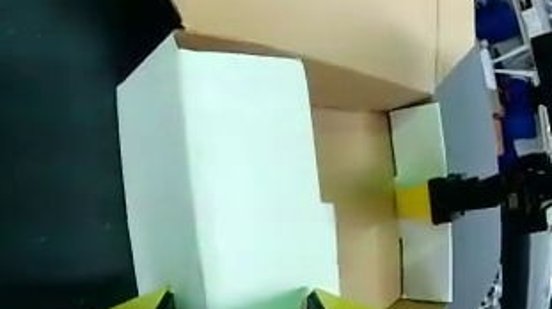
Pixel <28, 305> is 0.0 cm above the table.
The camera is 11.9 cm above the table.
